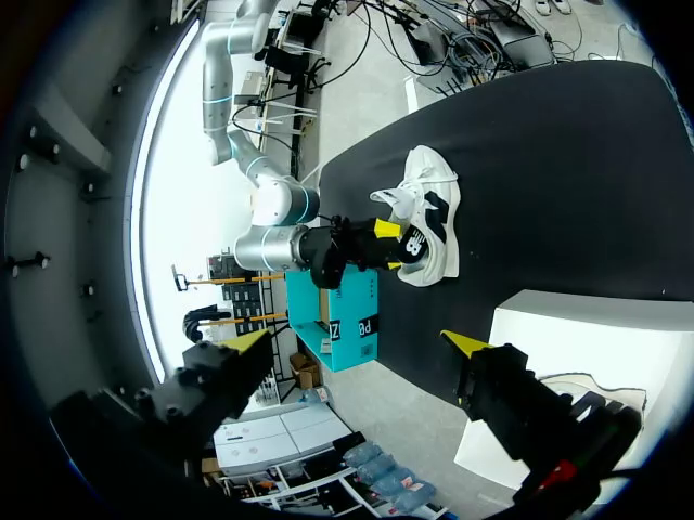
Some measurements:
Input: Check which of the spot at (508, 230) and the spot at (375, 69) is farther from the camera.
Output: The spot at (375, 69)
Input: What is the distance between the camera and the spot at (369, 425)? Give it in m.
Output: 2.09 m
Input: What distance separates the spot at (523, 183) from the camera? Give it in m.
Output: 0.29 m
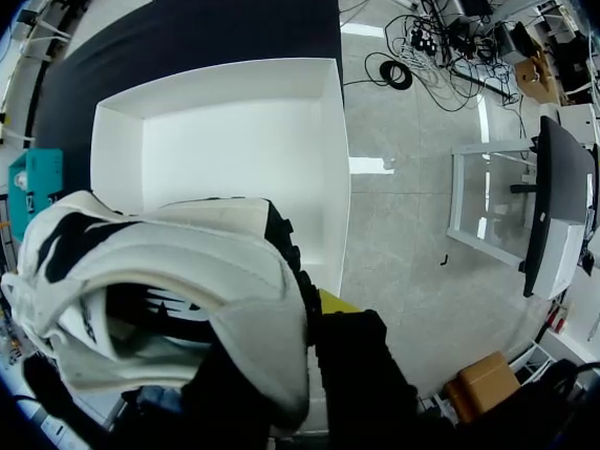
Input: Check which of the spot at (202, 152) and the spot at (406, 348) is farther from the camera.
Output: The spot at (406, 348)
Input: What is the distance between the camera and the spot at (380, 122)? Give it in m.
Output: 1.04 m
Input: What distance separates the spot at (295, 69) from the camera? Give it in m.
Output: 0.23 m
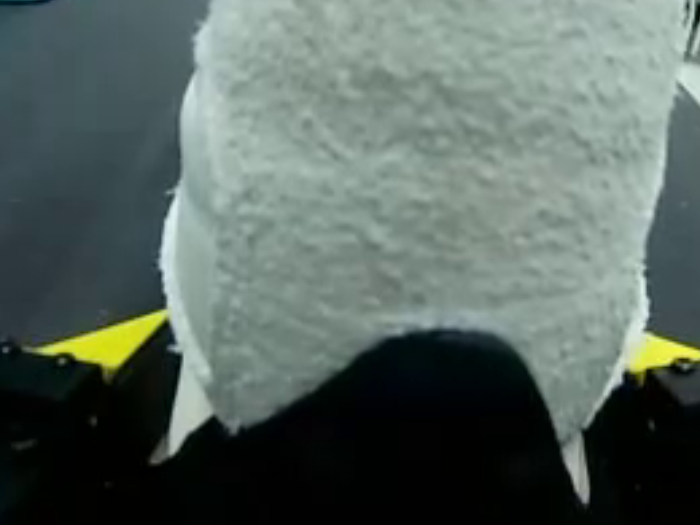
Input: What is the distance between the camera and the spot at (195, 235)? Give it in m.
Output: 0.07 m
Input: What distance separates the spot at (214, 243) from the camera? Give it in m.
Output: 0.07 m
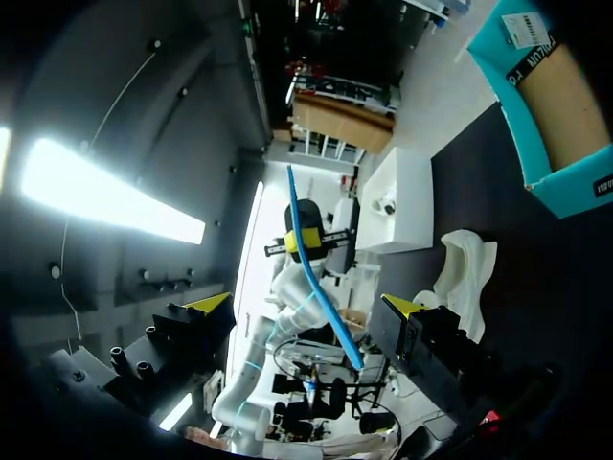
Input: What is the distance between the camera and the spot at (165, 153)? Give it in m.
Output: 2.32 m
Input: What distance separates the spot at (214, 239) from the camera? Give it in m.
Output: 4.61 m
